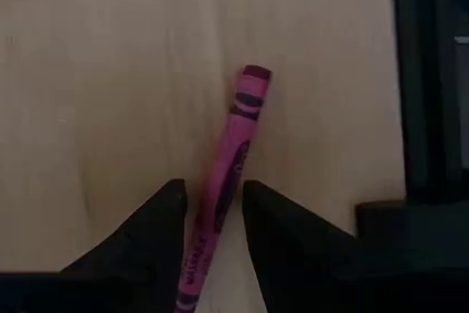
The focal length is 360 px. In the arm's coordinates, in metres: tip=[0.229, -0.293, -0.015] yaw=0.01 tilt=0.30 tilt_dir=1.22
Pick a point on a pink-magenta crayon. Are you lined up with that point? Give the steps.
Pink-magenta crayon: at (231, 146)
Going straight down, the gripper lands at: (216, 195)
Error right in the picture: about 0.001 m
Error up in the picture: about 0.016 m
Picture right, in the arm's axes = (cos(yaw), sin(yaw)) = (cos(0.01), sin(0.01)) = (1.000, 0.010)
Picture up, in the arm's axes = (-sin(yaw), cos(yaw)) = (-0.010, 1.000)
Move = error right * picture right + error up * picture up = 0.001 * (1.000, 0.010) + 0.016 * (-0.010, 1.000) = (0.001, 0.016) m
Target = tip + move = (0.229, -0.293) + (0.001, 0.016) = (0.230, -0.277) m
Distance to move = sqrt(0.001^2 + 0.016^2) = 0.016 m
Lined up (within 0.02 m)? 0.016 < 0.02, so yes
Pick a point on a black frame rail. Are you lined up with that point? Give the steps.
Black frame rail: at (429, 62)
Going straight down, the gripper lands at: (216, 195)
Error right in the picture: about 0.062 m
Error up in the picture: about 0.039 m
Picture right, in the arm's axes = (cos(yaw), sin(yaw)) = (cos(0.01), sin(0.01)) = (1.000, 0.010)
Picture up, in the arm's axes = (-sin(yaw), cos(yaw)) = (-0.010, 1.000)
Move = error right * picture right + error up * picture up = 0.062 * (1.000, 0.010) + 0.039 * (-0.010, 1.000) = (0.062, 0.040) m
Target = tip + move = (0.229, -0.293) + (0.062, 0.040) = (0.291, -0.253) m
Distance to move = sqrt(0.062^2 + 0.040^2) = 0.074 m
Lined up (within 0.02 m)? 0.074 >= 0.02, so no
